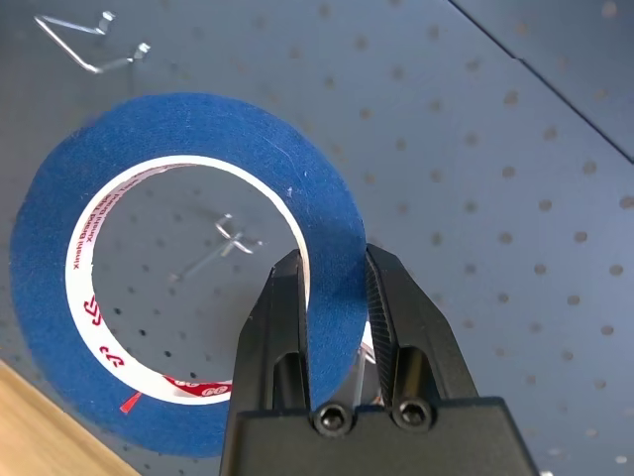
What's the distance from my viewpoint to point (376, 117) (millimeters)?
218 millimetres.

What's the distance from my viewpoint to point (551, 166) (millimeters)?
204 millimetres.

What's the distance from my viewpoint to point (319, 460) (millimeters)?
61 millimetres.

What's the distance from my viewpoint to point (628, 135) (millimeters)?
191 millimetres.

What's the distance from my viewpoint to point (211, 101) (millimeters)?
119 millimetres.

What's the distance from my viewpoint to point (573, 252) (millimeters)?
214 millimetres.

